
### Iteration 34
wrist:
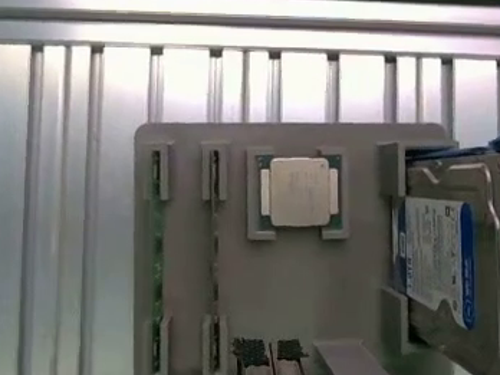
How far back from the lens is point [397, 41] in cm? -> 38.6 cm
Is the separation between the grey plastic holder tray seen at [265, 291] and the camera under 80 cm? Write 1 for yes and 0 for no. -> 1

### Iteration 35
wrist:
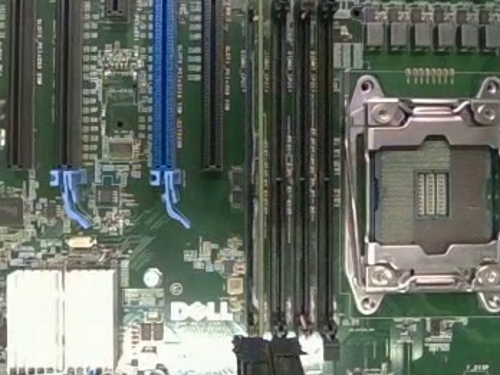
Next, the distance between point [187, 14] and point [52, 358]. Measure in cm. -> 15.7 cm
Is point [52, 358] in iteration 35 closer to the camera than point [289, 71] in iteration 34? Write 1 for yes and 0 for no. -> 1

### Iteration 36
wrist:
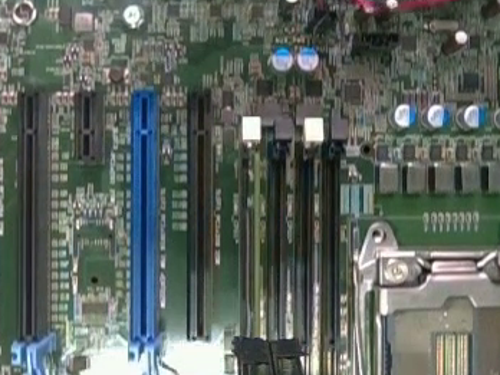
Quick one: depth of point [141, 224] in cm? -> 20.9 cm
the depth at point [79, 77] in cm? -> 21.1 cm
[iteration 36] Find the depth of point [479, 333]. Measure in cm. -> 22.1 cm

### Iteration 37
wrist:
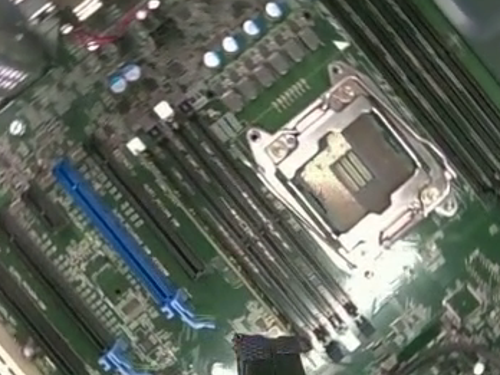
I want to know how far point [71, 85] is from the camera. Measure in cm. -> 29.4 cm
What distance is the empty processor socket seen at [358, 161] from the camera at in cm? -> 30.1 cm
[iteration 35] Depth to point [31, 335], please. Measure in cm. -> 23.8 cm
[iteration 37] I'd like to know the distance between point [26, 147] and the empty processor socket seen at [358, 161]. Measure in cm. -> 17.6 cm
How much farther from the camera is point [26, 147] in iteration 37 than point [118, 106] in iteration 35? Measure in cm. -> 5.1 cm
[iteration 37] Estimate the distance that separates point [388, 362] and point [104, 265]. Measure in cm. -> 16.0 cm
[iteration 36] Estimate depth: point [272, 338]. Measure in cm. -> 21.8 cm
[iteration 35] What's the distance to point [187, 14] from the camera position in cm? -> 24.3 cm
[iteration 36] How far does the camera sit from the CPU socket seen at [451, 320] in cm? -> 22.0 cm
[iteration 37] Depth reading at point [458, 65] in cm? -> 29.8 cm
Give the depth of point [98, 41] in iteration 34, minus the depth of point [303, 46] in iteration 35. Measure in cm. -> 12.8 cm
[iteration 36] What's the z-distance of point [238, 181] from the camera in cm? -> 21.6 cm
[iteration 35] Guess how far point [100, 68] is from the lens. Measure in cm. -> 24.2 cm
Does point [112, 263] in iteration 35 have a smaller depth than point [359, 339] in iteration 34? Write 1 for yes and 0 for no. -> 1
